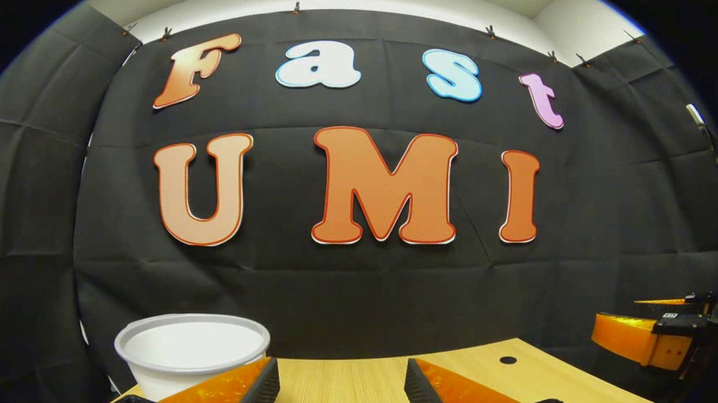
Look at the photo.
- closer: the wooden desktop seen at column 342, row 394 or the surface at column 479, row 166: the wooden desktop seen at column 342, row 394
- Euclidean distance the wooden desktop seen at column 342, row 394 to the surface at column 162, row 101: 34.7 in
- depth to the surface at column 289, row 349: 19.7 in
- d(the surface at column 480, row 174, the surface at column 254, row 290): 22.8 in
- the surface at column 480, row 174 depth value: 22.2 in
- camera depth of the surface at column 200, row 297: 18.7 in
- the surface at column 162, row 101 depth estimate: 20.1 in
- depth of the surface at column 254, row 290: 19.7 in
